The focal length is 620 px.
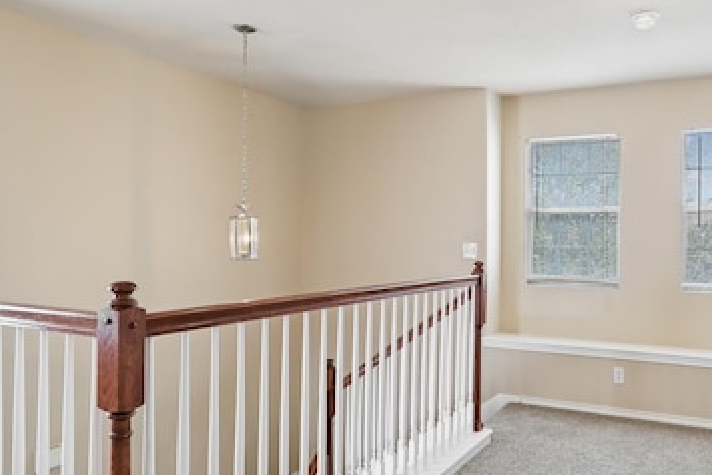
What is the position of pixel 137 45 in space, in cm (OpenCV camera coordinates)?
(-137, -123, 411)

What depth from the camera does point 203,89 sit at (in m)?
4.81

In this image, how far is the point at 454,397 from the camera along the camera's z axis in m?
3.67

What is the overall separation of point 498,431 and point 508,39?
99.4 inches

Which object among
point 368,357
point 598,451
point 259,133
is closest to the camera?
point 368,357

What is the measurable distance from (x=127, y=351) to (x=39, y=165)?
262cm

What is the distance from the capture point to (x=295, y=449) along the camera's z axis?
550 centimetres

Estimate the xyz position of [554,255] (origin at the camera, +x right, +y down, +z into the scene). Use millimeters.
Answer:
(1672, 152, 5002)

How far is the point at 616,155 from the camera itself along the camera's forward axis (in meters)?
4.70

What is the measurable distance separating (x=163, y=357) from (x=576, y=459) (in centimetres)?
275

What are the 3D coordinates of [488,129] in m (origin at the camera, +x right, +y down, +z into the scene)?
(1.09, -0.88, 4.91)

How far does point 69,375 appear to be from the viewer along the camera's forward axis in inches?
65.6

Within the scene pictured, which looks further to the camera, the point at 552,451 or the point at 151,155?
the point at 151,155

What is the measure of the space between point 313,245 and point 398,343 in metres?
2.62

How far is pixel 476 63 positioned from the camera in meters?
4.22

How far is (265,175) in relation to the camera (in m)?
5.43

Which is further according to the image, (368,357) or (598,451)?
(598,451)

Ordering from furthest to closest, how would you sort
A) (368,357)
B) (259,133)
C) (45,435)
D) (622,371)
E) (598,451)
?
(259,133), (622,371), (598,451), (368,357), (45,435)

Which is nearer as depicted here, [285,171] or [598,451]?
[598,451]

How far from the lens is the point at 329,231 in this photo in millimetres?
5731

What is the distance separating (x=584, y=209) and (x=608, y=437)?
72.8 inches

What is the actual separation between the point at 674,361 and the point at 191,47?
391cm

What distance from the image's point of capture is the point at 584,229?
4853 millimetres
